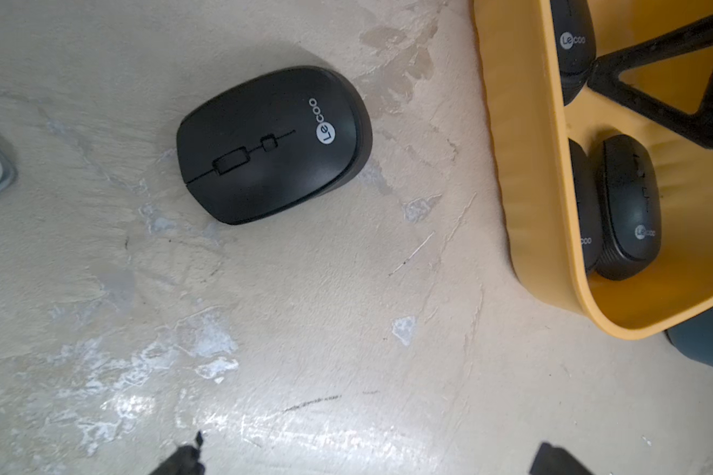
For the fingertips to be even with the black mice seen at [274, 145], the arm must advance 11 centimetres.
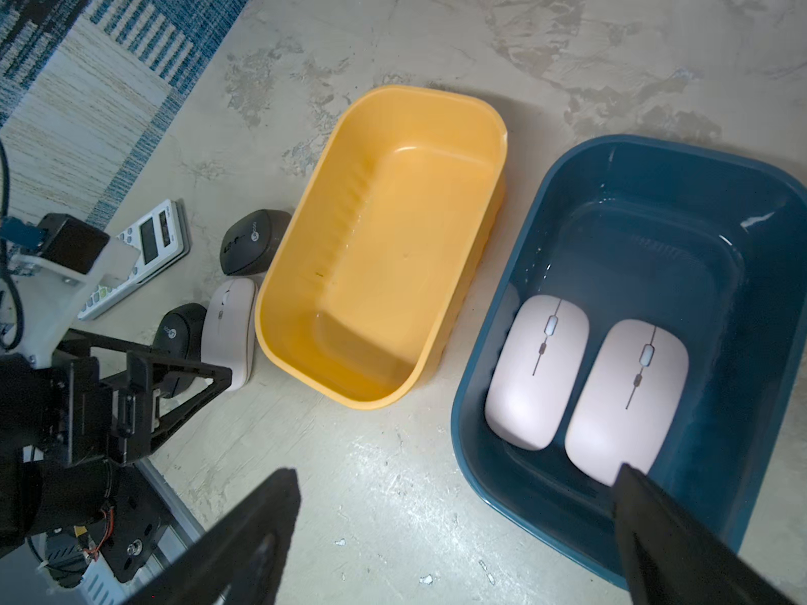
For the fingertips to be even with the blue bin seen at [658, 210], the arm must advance 22 centimetres.
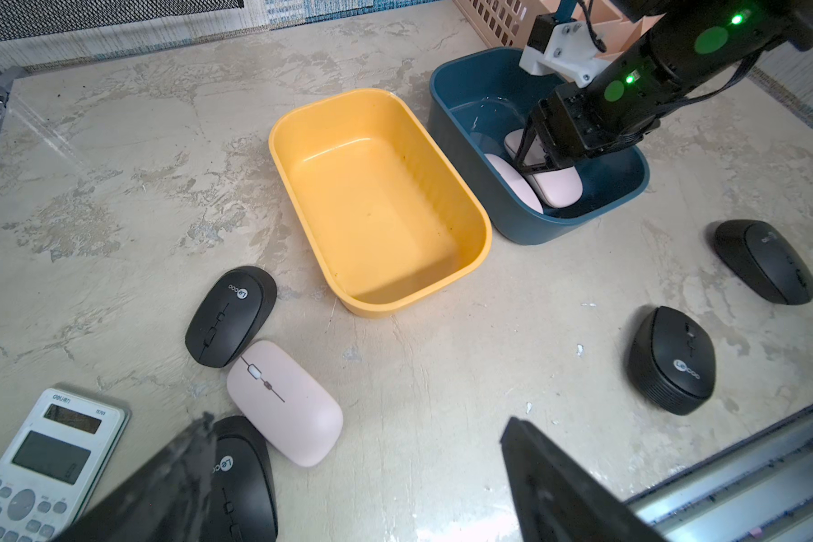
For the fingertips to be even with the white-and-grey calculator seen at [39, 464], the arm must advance 8 centimetres.
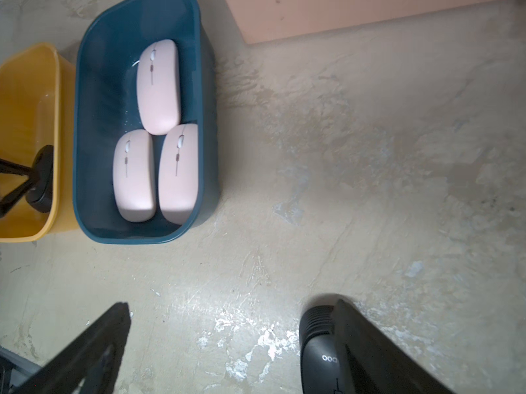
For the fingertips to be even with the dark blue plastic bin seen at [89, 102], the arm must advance 23 centimetres.
